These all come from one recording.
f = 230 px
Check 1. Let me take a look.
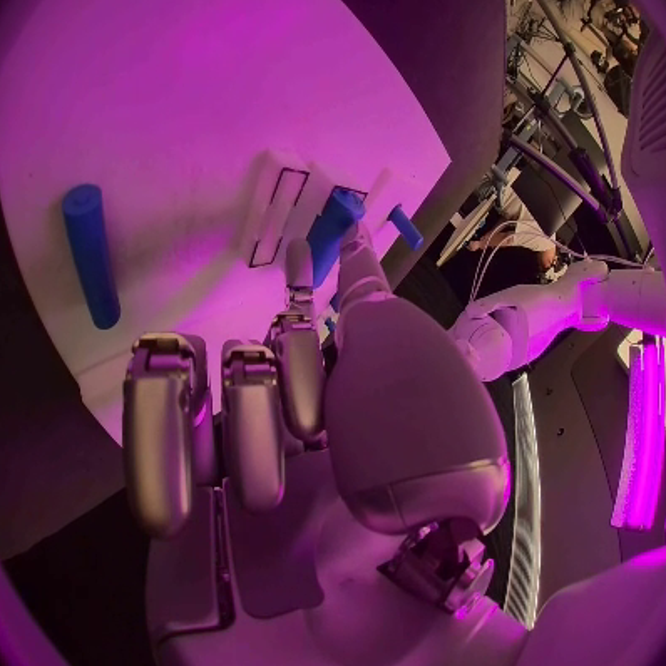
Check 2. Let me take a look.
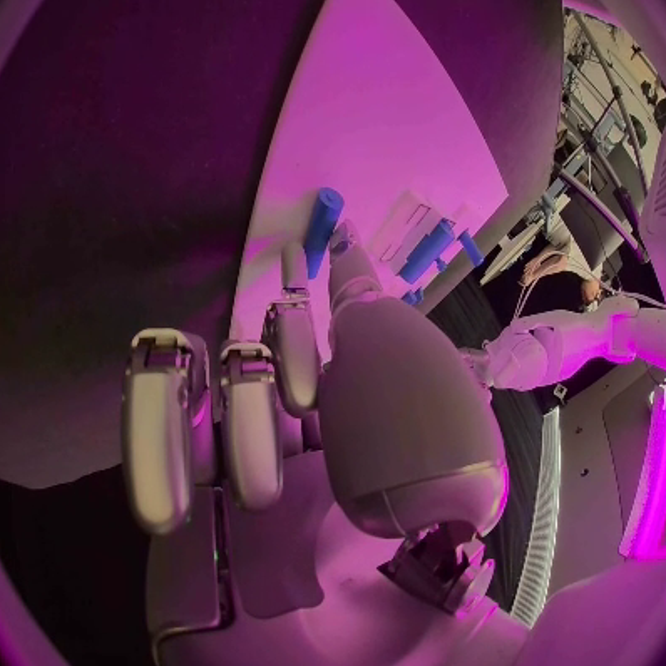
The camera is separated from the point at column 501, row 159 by 0.182 m.
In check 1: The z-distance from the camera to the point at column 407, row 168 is 0.189 m.
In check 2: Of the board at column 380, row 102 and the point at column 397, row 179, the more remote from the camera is the point at column 397, row 179.
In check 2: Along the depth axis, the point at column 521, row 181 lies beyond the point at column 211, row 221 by 0.171 m.
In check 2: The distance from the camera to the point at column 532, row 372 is 0.298 m.
